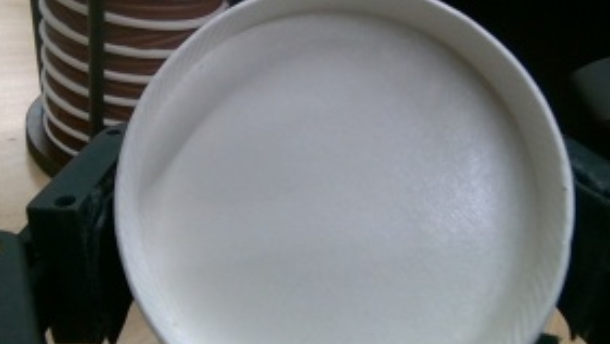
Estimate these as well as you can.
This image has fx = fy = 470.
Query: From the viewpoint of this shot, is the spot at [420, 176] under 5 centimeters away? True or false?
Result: false
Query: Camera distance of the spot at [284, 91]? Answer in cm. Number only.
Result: 8.6
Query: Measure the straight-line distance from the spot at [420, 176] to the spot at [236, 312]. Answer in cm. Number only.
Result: 4.0
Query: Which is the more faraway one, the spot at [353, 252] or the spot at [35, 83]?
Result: spot at [35, 83]
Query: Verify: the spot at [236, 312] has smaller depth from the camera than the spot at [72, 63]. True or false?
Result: true
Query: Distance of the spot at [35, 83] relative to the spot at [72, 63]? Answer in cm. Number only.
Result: 11.9
